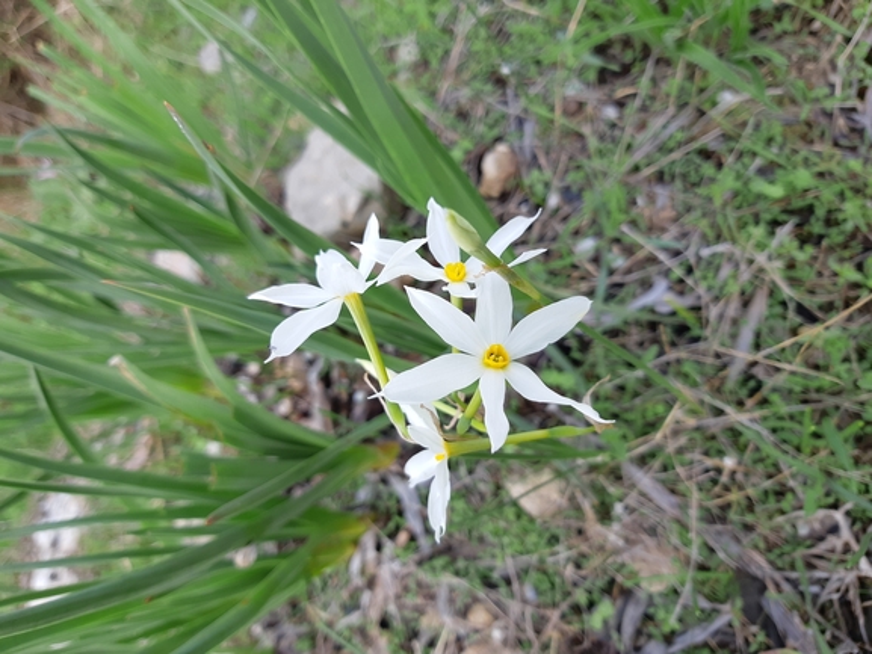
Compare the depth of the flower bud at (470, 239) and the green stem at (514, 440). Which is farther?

The green stem.

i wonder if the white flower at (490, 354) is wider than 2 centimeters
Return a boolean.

True

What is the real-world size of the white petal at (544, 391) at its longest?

2.1 centimeters.

